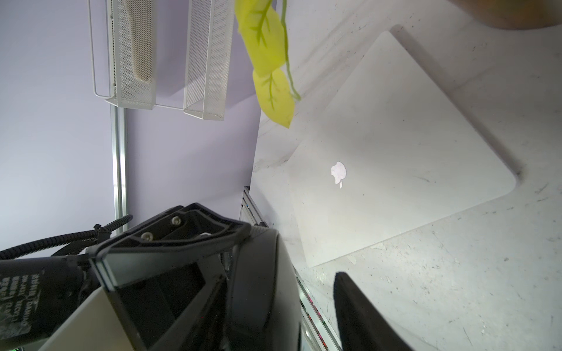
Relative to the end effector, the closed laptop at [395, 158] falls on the right.
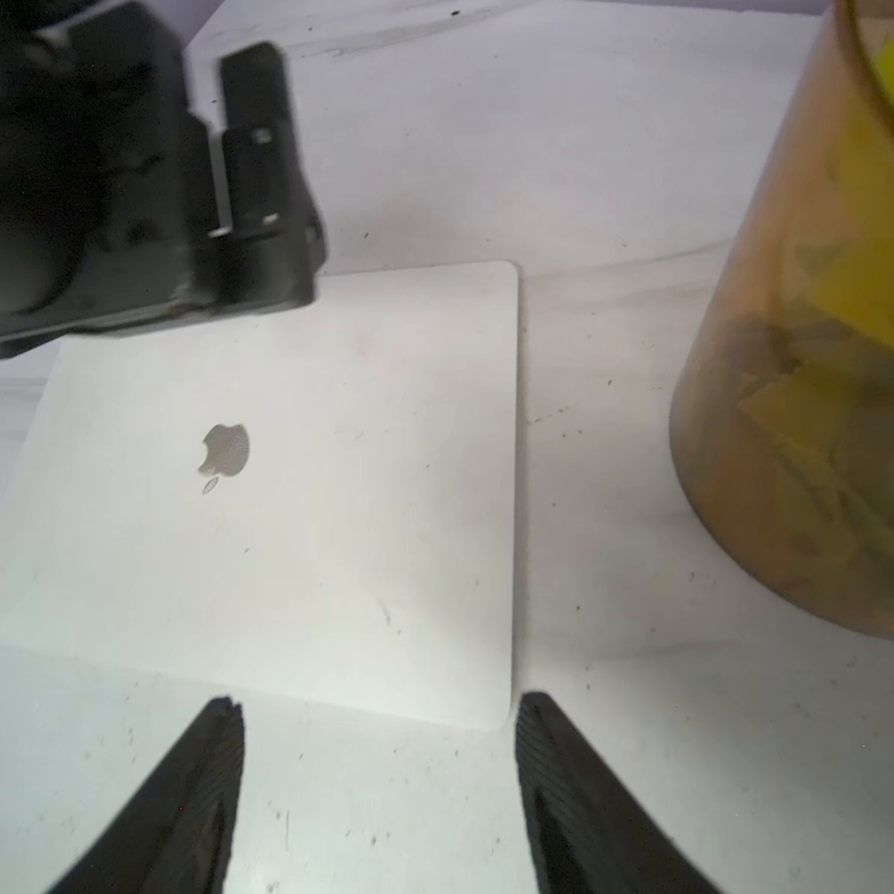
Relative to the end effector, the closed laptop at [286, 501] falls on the left.
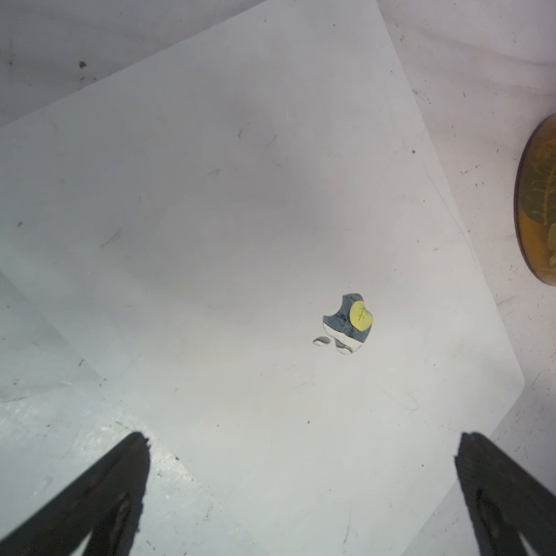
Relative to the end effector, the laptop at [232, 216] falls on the left.
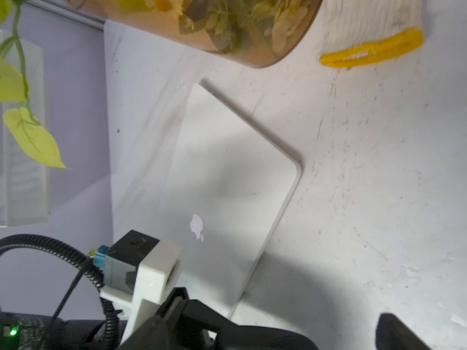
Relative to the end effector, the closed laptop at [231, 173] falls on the left.
